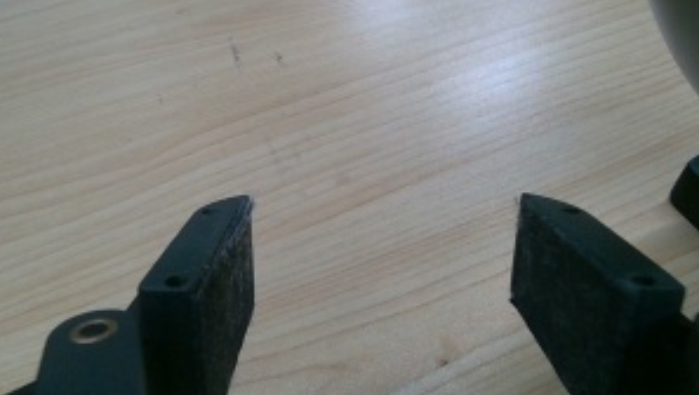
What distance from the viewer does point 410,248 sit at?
0.167 metres

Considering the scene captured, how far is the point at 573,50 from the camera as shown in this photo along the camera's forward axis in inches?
9.29

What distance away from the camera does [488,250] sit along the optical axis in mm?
163

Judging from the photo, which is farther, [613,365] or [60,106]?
[60,106]

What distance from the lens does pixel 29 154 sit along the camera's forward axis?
0.228 m

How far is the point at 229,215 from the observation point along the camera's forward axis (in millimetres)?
93

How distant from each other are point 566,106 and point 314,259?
0.121 m

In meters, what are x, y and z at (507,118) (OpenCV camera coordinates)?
(0.063, -0.032, 0.207)

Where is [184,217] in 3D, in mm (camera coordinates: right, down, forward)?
(-62, 7, 188)

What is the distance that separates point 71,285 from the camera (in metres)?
0.171

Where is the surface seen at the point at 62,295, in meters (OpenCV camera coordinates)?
(-0.098, 0.033, 0.169)

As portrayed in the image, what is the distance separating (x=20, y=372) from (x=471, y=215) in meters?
0.151

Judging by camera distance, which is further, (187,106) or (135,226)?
(187,106)

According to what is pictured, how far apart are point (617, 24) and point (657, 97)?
0.059m

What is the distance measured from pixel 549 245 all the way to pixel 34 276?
0.561ft

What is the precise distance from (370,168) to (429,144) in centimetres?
2.6

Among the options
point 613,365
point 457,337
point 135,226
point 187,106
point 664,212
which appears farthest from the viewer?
point 187,106

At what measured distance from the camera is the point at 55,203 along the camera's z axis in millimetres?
202

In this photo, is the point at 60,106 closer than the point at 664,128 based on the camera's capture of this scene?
No

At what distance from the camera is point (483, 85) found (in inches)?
8.84

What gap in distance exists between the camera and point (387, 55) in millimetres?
251

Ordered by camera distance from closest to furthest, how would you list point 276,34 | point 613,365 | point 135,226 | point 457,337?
point 613,365, point 457,337, point 135,226, point 276,34

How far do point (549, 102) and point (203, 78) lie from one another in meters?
0.163
